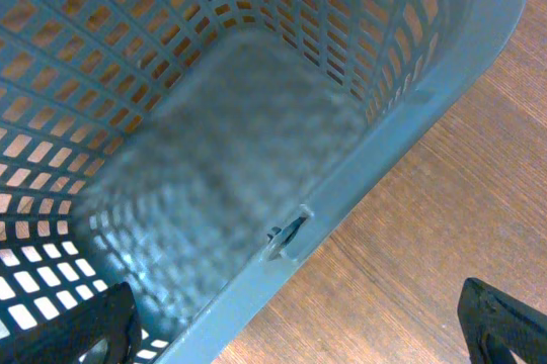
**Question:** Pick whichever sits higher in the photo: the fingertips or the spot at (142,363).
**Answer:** The fingertips are higher in the photo.

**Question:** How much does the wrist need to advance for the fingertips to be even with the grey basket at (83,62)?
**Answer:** It's 9.3 inches.

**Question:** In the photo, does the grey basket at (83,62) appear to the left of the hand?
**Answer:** Yes

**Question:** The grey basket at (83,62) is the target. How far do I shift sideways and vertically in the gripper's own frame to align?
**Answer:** It's 7.6 inches left and 1.6 inches up.

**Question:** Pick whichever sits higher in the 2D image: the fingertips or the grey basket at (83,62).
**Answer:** The grey basket at (83,62) is higher in the 2D image.

